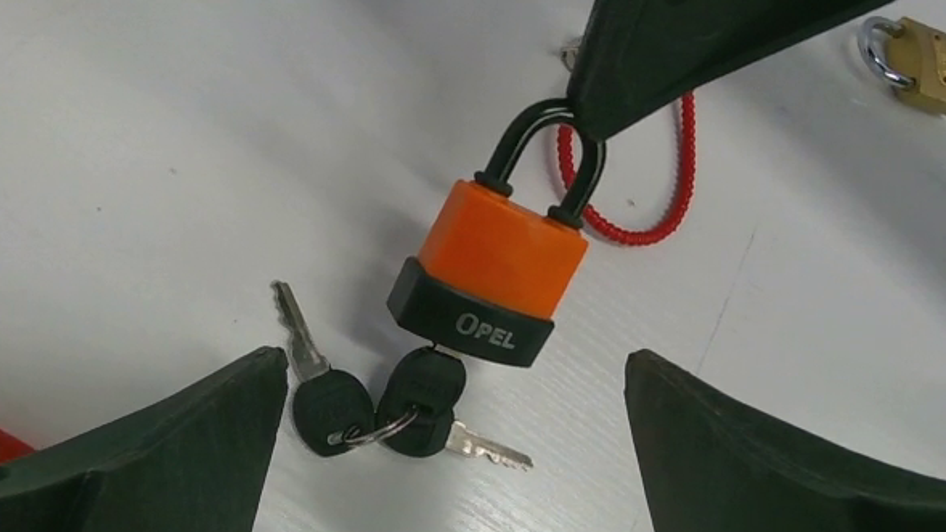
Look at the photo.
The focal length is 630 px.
left or right to line up w/ the brass padlock @ (922, 60)?
right
Along the direction of approach, how far does the thin silver key @ (461, 442) lie ahead of the tips in cm? Digits only.
0.5
Is the thin silver key @ (461, 442) on the gripper's line, within 4 centimeters? Write 1 for yes and 0 for no.
0
The gripper needs to line up with the orange padlock @ (481, 293); what side-to-side move does that take in cm?
0.7 right
Project the fingertip-to-orange padlock @ (481, 293) vector onto the approach axis: how long is it in cm? Digits only.
2.1
Looking down the gripper's axis, how far ahead of the tips is the brass padlock @ (922, 60) in cm? Digits only.
21.0
